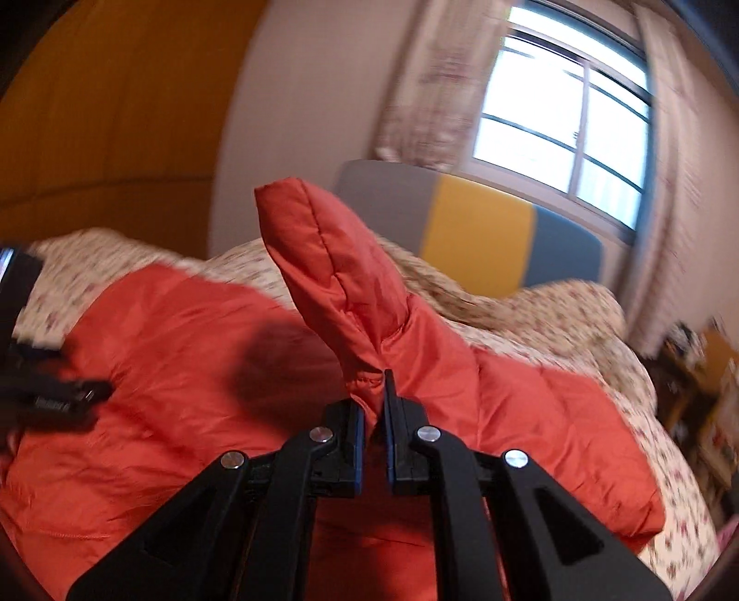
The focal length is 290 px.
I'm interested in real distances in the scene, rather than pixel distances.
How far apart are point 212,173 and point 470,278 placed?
1.55m

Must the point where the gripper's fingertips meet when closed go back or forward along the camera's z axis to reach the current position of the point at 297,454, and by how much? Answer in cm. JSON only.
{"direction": "back", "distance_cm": 6.0}

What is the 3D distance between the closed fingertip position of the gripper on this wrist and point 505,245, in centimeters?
96.4

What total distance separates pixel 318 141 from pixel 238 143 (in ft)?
1.81

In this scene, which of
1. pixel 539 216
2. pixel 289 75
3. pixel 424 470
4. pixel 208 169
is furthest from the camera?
pixel 208 169

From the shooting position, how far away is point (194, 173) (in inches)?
49.04

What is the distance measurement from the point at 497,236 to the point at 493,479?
1.00 m

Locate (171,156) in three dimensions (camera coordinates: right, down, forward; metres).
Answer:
(-1.012, -0.789, 1.031)

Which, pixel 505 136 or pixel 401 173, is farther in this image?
pixel 505 136

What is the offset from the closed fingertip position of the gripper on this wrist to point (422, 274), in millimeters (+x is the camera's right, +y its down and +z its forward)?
(175, -154, 792)

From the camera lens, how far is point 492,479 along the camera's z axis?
0.06m

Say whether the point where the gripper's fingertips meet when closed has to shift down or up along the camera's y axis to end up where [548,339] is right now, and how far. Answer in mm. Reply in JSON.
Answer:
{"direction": "down", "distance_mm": 68}

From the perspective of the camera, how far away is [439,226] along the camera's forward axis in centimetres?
95.3

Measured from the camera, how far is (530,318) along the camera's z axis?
900 mm

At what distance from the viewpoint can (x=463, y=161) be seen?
113.6 centimetres

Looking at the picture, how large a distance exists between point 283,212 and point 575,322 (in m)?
1.09

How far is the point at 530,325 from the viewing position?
904 mm

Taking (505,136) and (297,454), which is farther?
(505,136)

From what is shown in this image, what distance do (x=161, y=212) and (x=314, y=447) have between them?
1.59 meters

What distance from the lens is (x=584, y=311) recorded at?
2.729 feet

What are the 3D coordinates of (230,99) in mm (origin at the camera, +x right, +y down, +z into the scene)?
(-836, -1270, 1203)

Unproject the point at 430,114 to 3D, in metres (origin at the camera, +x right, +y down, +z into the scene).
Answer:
(0.255, -0.807, 0.951)

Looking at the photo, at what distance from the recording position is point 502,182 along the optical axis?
1157 millimetres

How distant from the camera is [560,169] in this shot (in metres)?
1.15

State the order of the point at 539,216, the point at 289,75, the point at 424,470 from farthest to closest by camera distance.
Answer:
the point at 289,75
the point at 539,216
the point at 424,470

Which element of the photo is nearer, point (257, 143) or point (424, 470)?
point (424, 470)

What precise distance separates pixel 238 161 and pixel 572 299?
1.84 metres
